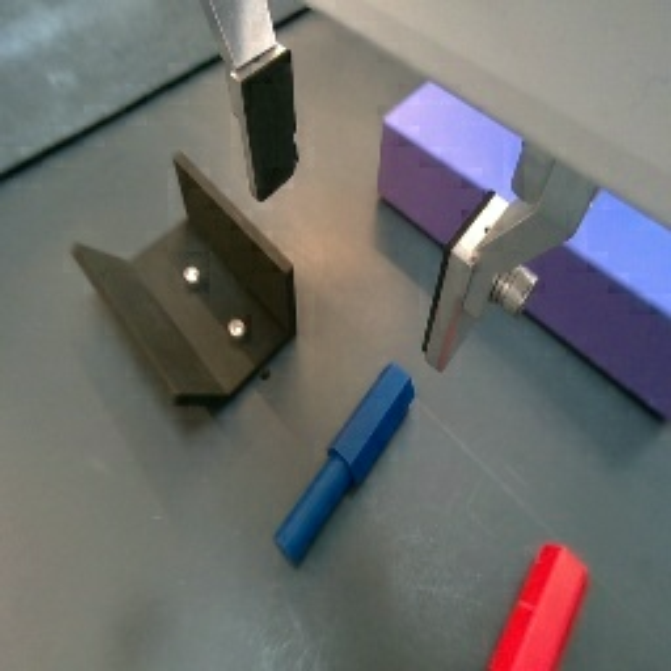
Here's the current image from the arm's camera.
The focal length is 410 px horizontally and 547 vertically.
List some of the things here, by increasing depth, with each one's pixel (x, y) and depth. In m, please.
- red plastic peg: [538, 627]; 0.177 m
- blue plastic peg: [360, 441]; 0.217 m
- purple rectangular block: [606, 292]; 0.233 m
- black metal bracket: [210, 300]; 0.278 m

